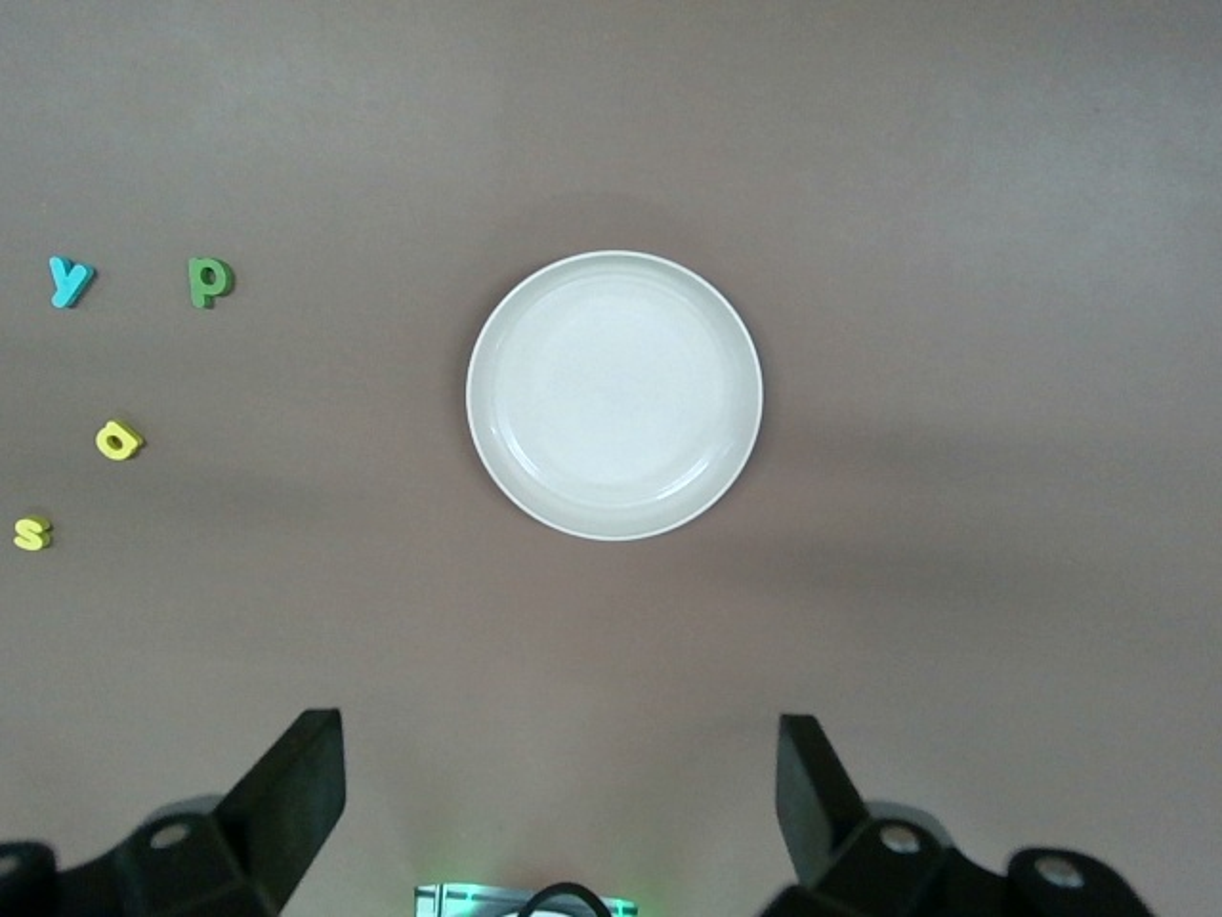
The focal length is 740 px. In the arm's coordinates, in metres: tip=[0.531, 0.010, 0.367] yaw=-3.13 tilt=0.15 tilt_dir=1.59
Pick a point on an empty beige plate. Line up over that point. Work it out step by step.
Empty beige plate: pixel (615, 398)
Going straight down, the gripper lands at: (593, 407)
Gap right in the picture ≈ 0.015 m
Gap up in the picture ≈ 0.007 m
Picture right, in the arm's axes = (cos(yaw), sin(yaw)) = (cos(-3.13), sin(-3.13)) = (-1.000, -0.012)
Picture up, in the arm's axes = (-sin(yaw), cos(yaw)) = (0.012, -1.000)
Move = gap right × picture right + gap up × picture up = 0.015 × (-1.000, -0.012) + 0.007 × (0.012, -1.000) = (-0.015, -0.007) m
New position = tip + move = (0.531, 0.010) + (-0.015, -0.007) = (0.516, 0.003) m
Distance to move = √((-0.015)² + (-0.007)²) = 0.017 m
Lined up to begin with (within 0.02 m)? 0.017 < 0.02, so yes
